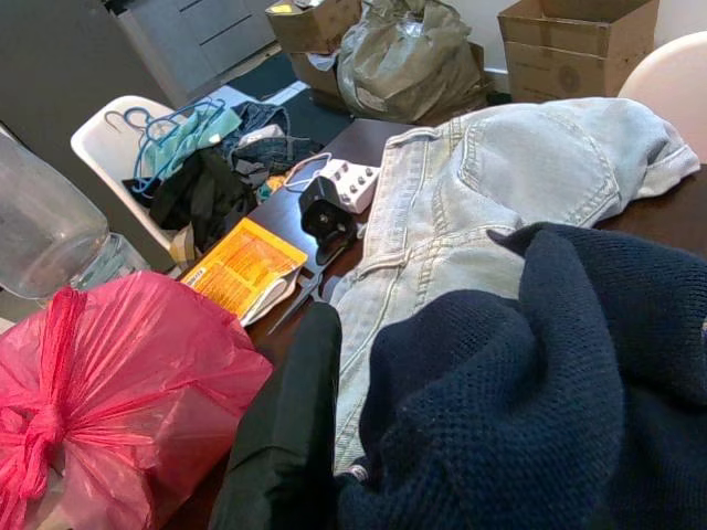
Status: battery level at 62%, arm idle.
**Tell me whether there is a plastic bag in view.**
Yes, there is a plastic bag in view.

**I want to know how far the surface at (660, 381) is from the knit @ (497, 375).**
~4.4 cm

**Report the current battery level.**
The battery level is 62%.

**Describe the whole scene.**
A dark table is cluttered with light blue jeans, a dark navy knit item, a tied pink plastic bag, an orange packet and a white power strip. Behind it, a white chair holds a pile of clothes and blue hangers. Cardboard boxes and another full plastic bag sit in the background.

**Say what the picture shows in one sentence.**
The picture shows a messy table covered with clothes, a tied bag and small items, with a chair of clothes and cardboard boxes behind it.

